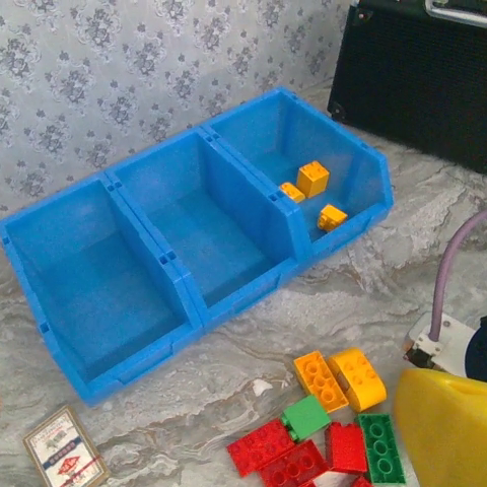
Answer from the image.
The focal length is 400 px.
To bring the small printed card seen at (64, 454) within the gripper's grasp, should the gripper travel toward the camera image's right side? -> no
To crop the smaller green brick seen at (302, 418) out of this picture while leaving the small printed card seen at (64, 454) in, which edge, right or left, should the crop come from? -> right
